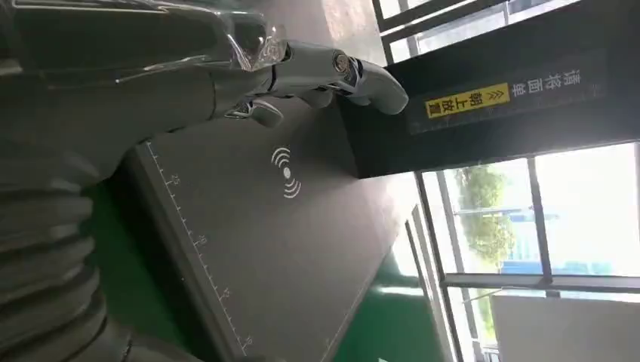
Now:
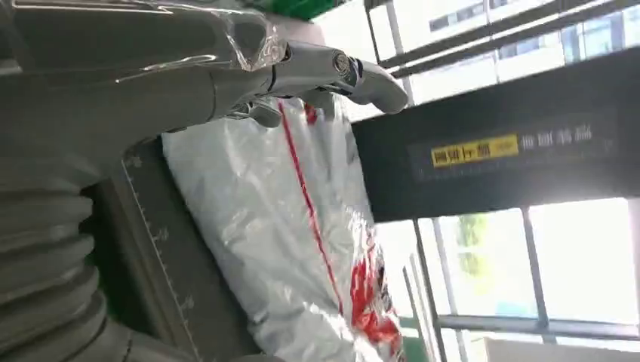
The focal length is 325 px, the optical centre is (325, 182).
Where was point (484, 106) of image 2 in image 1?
[476, 56]
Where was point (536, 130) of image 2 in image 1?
[527, 78]
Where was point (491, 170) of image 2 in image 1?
[483, 119]
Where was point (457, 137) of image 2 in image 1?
[450, 88]
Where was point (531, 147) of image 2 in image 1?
[522, 94]
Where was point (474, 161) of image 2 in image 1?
[467, 111]
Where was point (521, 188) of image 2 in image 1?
[512, 136]
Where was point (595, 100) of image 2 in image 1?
[585, 44]
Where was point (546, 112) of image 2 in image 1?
[536, 59]
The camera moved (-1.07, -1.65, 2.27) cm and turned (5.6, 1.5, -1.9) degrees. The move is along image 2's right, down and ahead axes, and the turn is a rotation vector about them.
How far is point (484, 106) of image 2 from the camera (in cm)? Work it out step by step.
Same point in image 1: (476, 56)
Lens distortion: small
Corrected for the turn = (476, 56) rotated by (-5.6, -1.5, 1.9) degrees = (465, 97)
Disparity in x = 465 - 484 = -19 px
Pixels from centre = 465 - 325 = 140 px
Depth = (focal length · move right - pixels from centre · move ahead) / disparity = (325 · (-1.07) - 140 · 2.27) / (-19) = (-347.75 - 317.8) / (-19) = -665.55 / (-19) = 35.0 cm
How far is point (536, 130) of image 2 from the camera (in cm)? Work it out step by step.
Same point in image 1: (527, 78)
Lens distortion: small
Corrected for the turn = (527, 78) rotated by (-5.6, -1.5, 1.9) degrees = (513, 120)
Disparity in x = 513 - 536 = -23 px
Pixels from centre = 513 - 325 = 188 px
Depth = (focal length · move right - pixels from centre · move ahead) / disparity = (325 · (-1.07) - 188 · 2.27) / (-23) = (-347.75 - 426.76) / (-23) = -774.51 / (-23) = 33.7 cm
